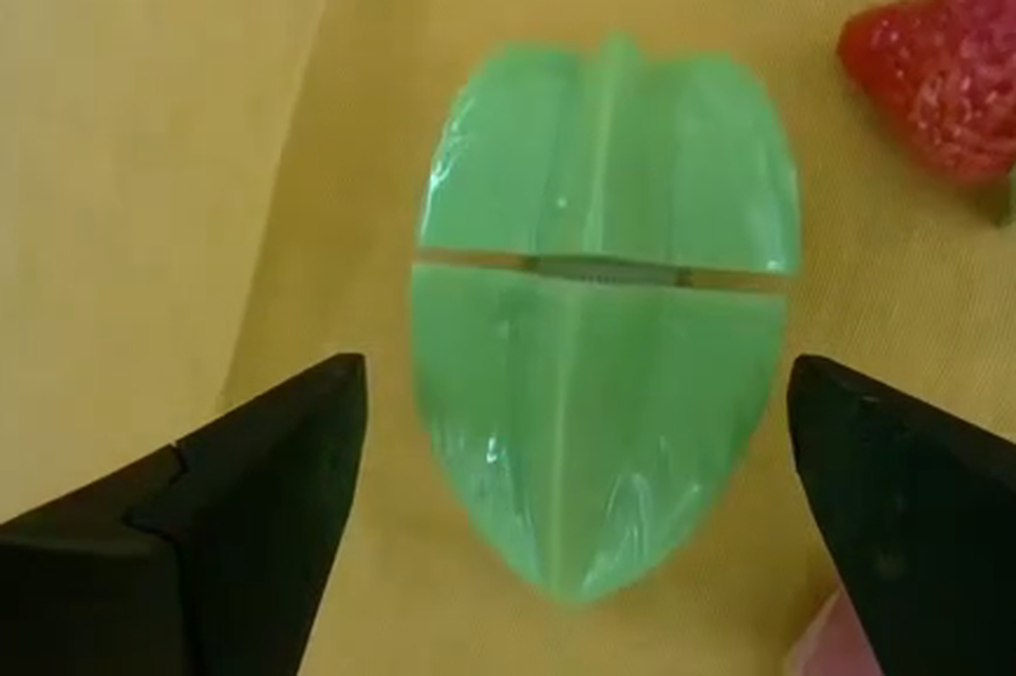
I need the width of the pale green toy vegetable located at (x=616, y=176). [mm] ~49 millimetres
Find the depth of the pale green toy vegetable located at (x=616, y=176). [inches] ~3.8 inches
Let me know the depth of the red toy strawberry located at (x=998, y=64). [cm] ~9.8 centimetres
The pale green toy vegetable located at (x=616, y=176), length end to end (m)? ~0.070 metres
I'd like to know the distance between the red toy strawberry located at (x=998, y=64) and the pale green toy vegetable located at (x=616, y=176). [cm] ~5.2 centimetres
